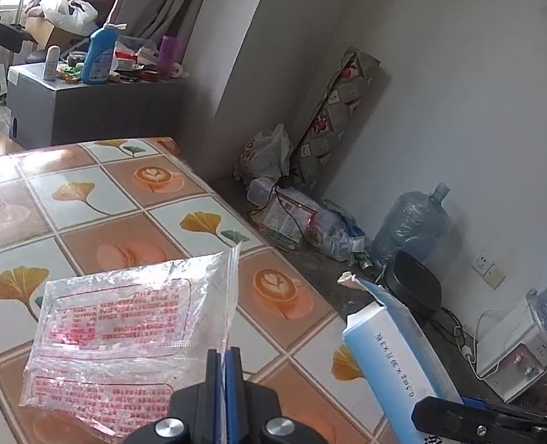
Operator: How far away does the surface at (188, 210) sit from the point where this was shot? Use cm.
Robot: ~36.8 centimetres.
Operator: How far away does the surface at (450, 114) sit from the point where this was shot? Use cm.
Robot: ~134.5 centimetres.
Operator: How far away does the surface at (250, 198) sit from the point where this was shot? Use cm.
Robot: ~146.5 centimetres.
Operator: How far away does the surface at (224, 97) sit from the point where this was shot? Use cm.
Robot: ~128.0 centimetres.
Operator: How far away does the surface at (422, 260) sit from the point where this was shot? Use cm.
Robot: ~137.4 centimetres.
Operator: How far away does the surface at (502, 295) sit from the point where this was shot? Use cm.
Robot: ~134.9 centimetres.
